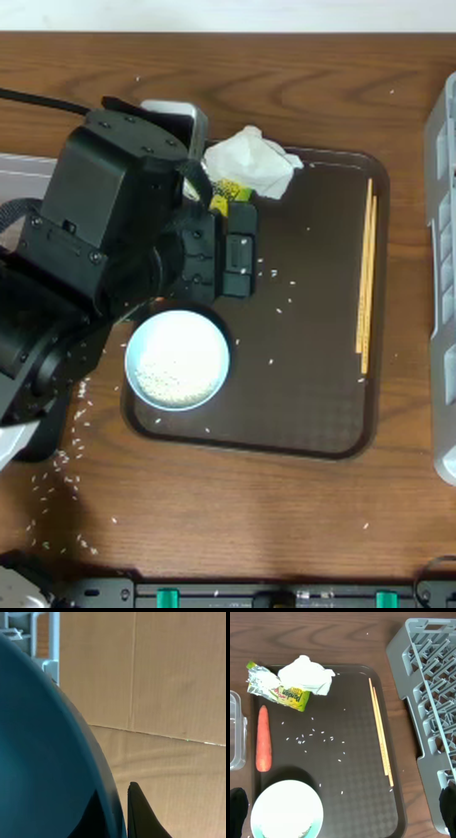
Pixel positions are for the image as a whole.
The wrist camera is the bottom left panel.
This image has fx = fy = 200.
- Please tell me whether pixel (93, 672) or pixel (200, 743) is farther from the camera. Tell me briefly.
- Given pixel (93, 672) and pixel (200, 743), the farther one from the lens is pixel (93, 672).
- I'd like to know how much farther pixel (143, 766) is than pixel (215, 708) from where the camera is. Tell me briefly.
- Subtracting the depth of pixel (215, 708) from that of pixel (143, 766) gives 74 mm.
- Based on this photo, what's the distance between pixel (143, 766) and pixel (93, 672)? Tell me briefly.
- Pixel (93, 672) lies at a distance from pixel (143, 766) of about 198 mm.
- depth from camera for pixel (199, 671)
Tell me briefly.
- Pixel (199, 671) has a depth from the camera of 300 mm.
- Looking at this photo, what's the depth of pixel (172, 657)? Tell me briefly.
- In this image, the depth of pixel (172, 657) is roughly 314 mm.
- Distance from pixel (177, 737) to pixel (172, 657)? Tell me briefly.
- The Euclidean distance from pixel (172, 657) to pixel (177, 737) measures 129 mm.
